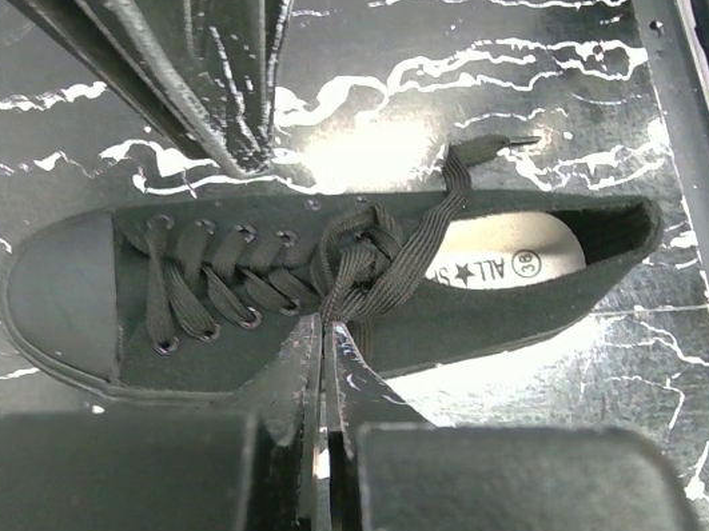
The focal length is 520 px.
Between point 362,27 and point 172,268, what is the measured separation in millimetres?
174

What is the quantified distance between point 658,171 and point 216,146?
9.35 inches

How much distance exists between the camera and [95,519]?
33mm

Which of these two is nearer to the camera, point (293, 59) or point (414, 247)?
point (414, 247)

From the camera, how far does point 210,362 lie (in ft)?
0.647

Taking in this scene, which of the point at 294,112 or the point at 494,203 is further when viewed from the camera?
the point at 294,112

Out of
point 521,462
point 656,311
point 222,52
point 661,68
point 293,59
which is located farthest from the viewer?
point 661,68

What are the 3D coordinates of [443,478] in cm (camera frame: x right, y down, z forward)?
(0.6, 1.4, 3.5)

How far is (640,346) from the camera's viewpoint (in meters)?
0.247

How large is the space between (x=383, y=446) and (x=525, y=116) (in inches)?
10.56

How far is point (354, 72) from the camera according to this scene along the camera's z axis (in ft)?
0.895

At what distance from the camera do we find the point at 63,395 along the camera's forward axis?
223 millimetres

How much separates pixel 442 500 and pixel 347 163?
235 mm

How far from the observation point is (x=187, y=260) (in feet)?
0.620

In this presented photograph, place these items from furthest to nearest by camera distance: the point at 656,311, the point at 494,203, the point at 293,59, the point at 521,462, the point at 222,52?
the point at 293,59
the point at 656,311
the point at 494,203
the point at 222,52
the point at 521,462

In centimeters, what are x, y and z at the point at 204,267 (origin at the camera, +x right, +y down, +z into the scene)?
(-5.5, 0.1, 19.0)

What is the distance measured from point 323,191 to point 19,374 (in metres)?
0.161

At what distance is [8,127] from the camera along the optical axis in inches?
9.92

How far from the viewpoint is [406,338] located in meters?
0.199

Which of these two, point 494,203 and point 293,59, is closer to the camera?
point 494,203

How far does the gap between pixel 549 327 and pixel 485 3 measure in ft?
0.620

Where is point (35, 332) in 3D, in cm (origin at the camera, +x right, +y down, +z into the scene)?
(-12.1, 2.6, 19.1)

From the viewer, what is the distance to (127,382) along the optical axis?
0.194 meters
